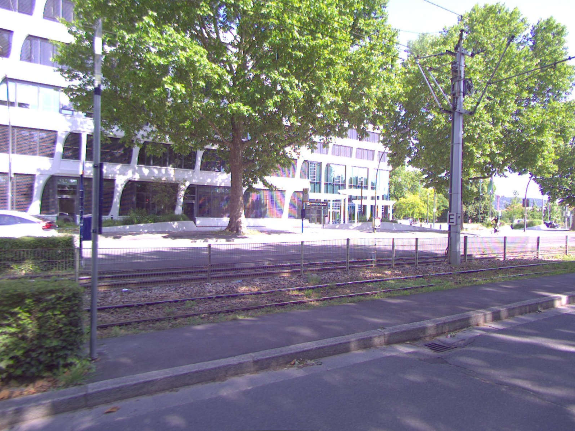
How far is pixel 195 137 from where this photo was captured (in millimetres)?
22679

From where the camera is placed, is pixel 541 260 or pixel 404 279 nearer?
pixel 404 279

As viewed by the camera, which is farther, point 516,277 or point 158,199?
point 158,199

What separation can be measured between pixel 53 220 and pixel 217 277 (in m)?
6.60

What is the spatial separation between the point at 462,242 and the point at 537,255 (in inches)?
176

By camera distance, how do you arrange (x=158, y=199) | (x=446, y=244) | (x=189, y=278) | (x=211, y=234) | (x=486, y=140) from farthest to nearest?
1. (x=486, y=140)
2. (x=158, y=199)
3. (x=211, y=234)
4. (x=446, y=244)
5. (x=189, y=278)

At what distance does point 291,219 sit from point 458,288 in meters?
33.0

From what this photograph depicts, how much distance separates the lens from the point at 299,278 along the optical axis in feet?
27.5

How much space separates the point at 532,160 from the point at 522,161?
89 centimetres

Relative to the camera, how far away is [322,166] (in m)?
65.5

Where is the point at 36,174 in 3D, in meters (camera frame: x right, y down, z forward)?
(-19.93, -3.16, 27.66)

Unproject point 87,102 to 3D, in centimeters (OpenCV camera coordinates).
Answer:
(-198, -107, 346)

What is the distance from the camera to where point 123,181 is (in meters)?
31.2

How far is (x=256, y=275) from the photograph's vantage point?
930 centimetres

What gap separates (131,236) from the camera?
19492 millimetres

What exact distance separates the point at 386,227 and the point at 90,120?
3362 cm

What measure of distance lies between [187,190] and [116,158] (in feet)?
27.1

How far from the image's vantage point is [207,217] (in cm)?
3505

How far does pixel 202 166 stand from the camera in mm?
35150

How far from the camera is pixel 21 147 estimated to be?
1080 inches

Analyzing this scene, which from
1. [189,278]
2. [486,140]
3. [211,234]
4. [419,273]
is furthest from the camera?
[486,140]

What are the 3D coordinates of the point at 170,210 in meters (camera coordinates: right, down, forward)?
(-9.78, -0.41, 29.33)

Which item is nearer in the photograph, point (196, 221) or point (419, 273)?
point (419, 273)
